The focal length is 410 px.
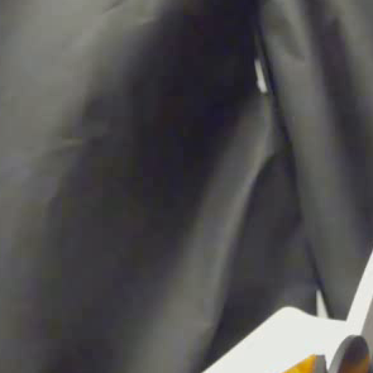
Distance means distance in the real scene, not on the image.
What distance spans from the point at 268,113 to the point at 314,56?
0.417ft

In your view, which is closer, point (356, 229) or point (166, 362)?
point (166, 362)

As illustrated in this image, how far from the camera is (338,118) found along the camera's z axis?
1.941ft

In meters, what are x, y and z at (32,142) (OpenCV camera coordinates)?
(-0.188, -0.054, 0.452)

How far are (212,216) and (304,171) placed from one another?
180 millimetres

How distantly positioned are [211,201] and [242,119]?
0.156 m

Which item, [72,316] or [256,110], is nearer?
[72,316]

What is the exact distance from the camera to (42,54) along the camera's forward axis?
0.496 metres

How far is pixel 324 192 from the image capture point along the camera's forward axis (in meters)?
0.592

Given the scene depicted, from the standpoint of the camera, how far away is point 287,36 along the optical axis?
0.606 meters

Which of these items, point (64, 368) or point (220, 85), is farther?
point (220, 85)

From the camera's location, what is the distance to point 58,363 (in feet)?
1.300

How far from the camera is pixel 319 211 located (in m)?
0.596

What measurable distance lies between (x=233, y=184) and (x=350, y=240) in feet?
0.694

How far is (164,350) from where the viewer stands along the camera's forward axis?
44.3 centimetres

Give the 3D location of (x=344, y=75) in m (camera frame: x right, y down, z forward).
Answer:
(0.241, -0.206, 0.590)

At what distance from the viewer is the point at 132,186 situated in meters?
0.489
